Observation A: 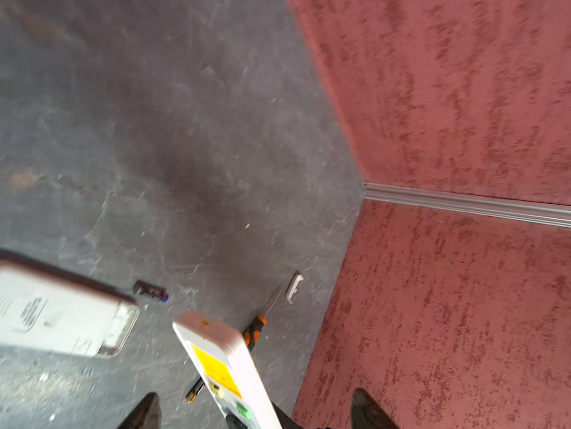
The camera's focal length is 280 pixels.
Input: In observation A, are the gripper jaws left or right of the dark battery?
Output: right
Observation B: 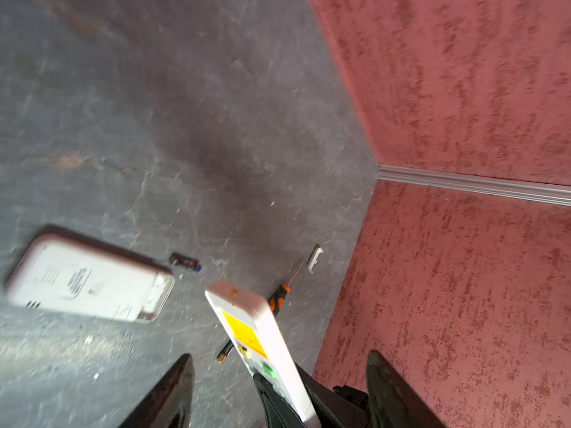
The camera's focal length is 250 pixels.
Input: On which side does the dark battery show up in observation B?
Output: left
